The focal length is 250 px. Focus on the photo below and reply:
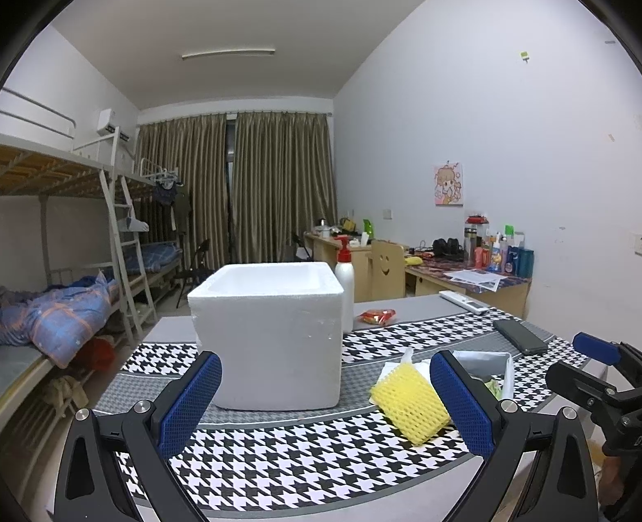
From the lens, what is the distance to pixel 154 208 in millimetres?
3317

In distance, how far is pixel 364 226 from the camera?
9.581 feet

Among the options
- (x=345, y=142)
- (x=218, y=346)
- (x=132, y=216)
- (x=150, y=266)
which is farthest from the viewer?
(x=345, y=142)

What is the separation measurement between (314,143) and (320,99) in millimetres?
884

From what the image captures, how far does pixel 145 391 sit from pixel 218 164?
3.89m

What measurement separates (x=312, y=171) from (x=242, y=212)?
4.256 ft

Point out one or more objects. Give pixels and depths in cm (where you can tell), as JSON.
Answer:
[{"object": "white foam box", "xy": [267, 332], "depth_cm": 25.9}, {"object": "yellow foam net", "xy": [409, 396]}]

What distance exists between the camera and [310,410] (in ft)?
0.94

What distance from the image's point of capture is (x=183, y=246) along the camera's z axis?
3531mm

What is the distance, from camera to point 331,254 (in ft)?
8.74

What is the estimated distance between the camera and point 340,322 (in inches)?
10.47

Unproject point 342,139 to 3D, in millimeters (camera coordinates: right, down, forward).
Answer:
(327, -1865, 3555)

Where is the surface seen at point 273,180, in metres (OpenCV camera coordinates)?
(-0.746, -1.275, 3.776)

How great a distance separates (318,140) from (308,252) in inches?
75.96

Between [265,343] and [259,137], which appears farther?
[259,137]

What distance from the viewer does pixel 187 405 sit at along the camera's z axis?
2.78 inches

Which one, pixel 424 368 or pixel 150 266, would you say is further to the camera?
pixel 150 266

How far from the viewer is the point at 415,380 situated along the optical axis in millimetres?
281
